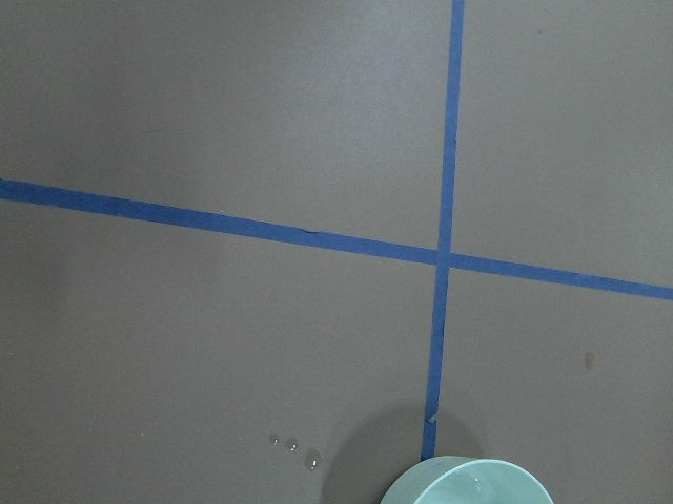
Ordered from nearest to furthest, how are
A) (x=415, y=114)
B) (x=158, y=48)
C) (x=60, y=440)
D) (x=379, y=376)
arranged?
(x=60, y=440)
(x=158, y=48)
(x=379, y=376)
(x=415, y=114)

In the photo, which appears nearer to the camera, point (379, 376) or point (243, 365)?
point (243, 365)

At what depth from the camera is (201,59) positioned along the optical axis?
282mm

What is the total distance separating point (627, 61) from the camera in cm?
40.0

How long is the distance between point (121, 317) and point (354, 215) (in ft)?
0.483

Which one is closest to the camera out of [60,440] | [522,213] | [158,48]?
[60,440]

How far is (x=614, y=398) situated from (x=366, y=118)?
0.930 ft

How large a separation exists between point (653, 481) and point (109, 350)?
1.345 ft

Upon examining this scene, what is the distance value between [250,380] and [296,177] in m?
0.123

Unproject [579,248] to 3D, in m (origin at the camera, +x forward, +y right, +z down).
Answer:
(0.370, 0.185, -0.004)

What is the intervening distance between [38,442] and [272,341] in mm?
127

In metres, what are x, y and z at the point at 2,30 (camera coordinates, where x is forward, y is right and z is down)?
(0.248, -0.171, -0.115)

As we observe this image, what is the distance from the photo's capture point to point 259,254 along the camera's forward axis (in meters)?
0.286

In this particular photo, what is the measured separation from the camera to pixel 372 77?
0.319m

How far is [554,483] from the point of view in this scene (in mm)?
349

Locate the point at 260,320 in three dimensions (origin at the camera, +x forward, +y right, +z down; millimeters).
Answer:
(284, -44, 39)

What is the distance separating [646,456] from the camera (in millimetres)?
380

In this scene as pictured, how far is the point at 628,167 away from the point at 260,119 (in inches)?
11.76

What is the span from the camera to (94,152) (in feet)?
0.852

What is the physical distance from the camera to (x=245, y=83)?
0.950 ft

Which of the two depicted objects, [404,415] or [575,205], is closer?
[404,415]

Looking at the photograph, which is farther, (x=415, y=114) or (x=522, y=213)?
(x=522, y=213)

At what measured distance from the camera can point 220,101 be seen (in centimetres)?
28.4
